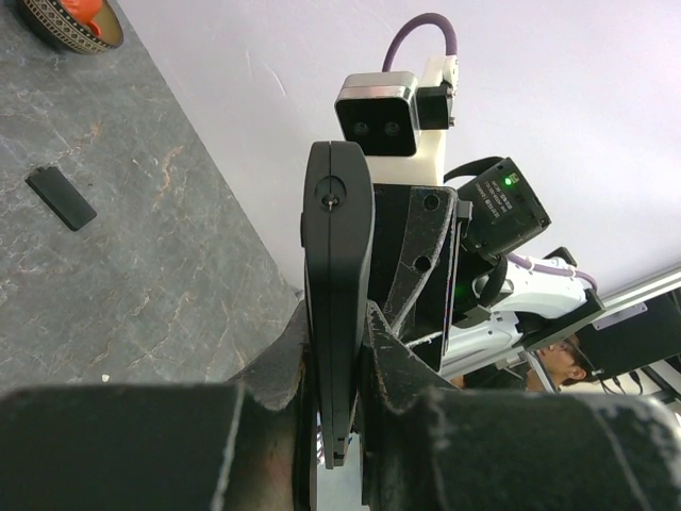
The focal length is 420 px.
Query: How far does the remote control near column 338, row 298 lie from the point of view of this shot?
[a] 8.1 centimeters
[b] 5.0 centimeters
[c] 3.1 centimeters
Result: [a]
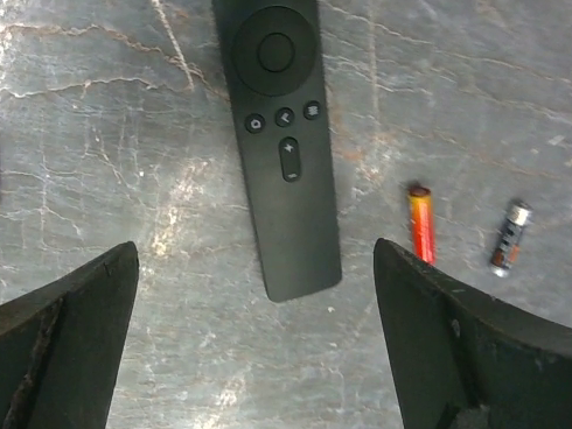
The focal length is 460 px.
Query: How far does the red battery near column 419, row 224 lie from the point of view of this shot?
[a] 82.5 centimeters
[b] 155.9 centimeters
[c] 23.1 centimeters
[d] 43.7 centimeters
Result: [c]
